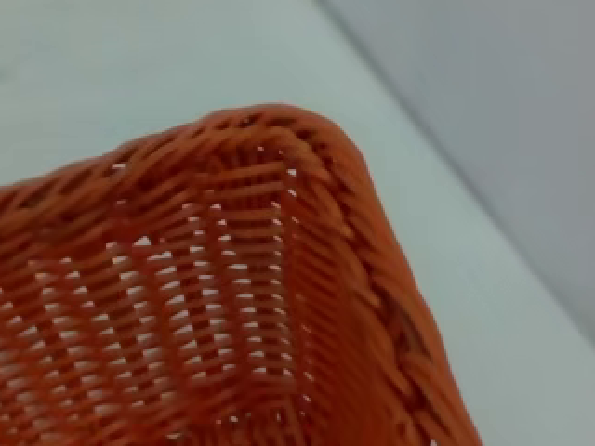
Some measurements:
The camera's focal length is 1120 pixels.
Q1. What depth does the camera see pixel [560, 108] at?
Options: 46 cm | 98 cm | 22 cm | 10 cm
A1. 46 cm

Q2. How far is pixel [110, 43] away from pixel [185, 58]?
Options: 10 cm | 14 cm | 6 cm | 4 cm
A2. 4 cm

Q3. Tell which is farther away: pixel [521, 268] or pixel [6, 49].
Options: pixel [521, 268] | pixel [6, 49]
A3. pixel [6, 49]

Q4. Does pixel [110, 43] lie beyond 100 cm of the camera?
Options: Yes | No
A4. No

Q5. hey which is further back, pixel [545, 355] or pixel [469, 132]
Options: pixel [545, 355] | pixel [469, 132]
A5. pixel [469, 132]

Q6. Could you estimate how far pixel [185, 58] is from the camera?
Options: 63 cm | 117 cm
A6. 63 cm

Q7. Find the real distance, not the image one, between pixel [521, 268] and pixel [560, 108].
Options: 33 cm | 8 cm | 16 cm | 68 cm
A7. 8 cm

